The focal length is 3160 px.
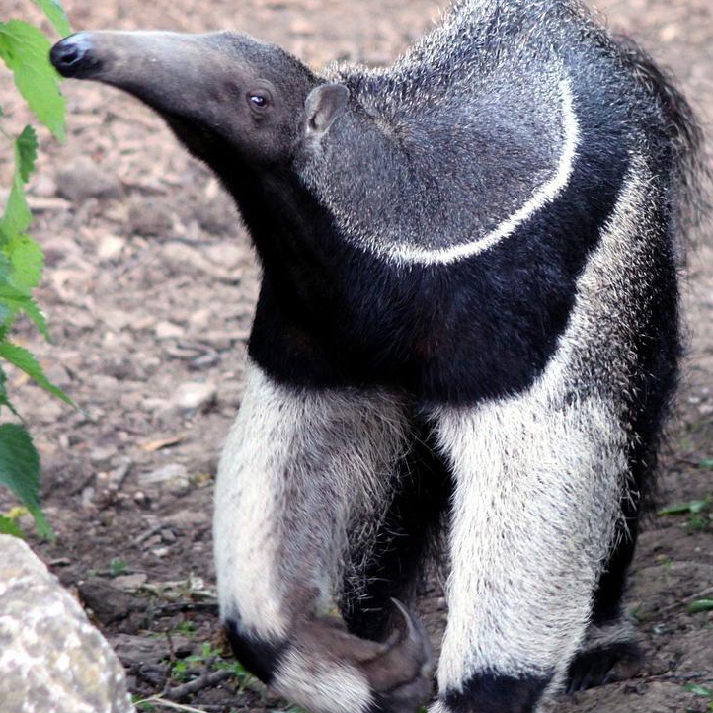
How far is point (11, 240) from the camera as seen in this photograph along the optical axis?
357 inches

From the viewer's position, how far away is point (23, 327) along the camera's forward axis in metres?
13.8

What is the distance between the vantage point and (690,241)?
35.5 feet

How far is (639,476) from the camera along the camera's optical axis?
31.5 feet

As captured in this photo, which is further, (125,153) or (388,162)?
(125,153)

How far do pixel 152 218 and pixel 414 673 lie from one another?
755 centimetres

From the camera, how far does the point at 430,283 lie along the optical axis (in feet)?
25.4

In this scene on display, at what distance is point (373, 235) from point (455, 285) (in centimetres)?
24

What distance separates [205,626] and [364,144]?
2.82 meters

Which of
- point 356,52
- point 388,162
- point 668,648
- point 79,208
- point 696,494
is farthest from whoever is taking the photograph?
point 356,52

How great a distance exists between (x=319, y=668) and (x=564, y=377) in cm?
100

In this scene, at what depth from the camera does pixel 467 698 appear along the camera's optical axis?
7.89m

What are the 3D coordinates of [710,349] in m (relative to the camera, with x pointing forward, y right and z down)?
(14.29, 1.60, -0.03)

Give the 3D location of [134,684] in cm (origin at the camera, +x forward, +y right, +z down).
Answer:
(932, -65, 96)

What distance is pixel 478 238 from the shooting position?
7.85m

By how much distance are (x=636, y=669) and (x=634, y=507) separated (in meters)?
0.48

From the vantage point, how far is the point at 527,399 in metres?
7.87

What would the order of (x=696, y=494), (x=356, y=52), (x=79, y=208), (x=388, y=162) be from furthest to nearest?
(x=356, y=52) → (x=79, y=208) → (x=696, y=494) → (x=388, y=162)

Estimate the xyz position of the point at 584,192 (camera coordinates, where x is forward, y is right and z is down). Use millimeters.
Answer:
(8503, 612, -442)

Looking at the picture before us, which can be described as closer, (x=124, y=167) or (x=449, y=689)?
(x=449, y=689)

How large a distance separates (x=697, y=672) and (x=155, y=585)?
2244 millimetres

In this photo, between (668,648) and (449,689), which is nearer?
(449,689)

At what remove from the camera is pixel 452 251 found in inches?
306
